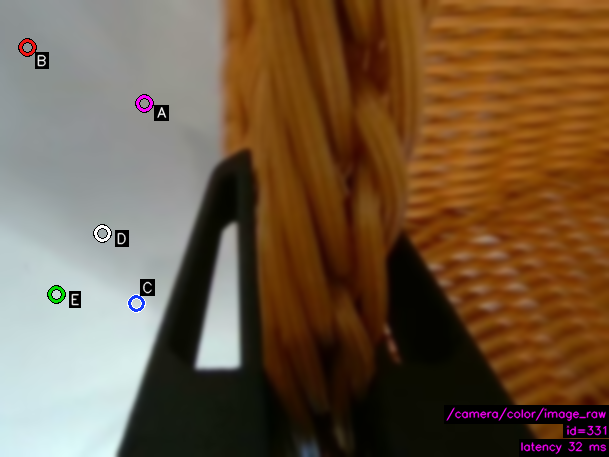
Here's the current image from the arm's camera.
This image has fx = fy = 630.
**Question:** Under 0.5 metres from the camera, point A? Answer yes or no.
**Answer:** Yes

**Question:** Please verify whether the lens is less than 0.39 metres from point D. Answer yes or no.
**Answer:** Yes

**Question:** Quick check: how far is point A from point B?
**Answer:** Point A and point B are 0.038 metres apart.

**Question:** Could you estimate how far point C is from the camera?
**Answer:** Measured from the camera, point C is 0.233 metres away.

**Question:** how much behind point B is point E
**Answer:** The range offset of point E beyond point B is 0.051 metres.

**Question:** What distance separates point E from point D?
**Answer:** The 3D distance between point E and point D comes to 0.030 metres.

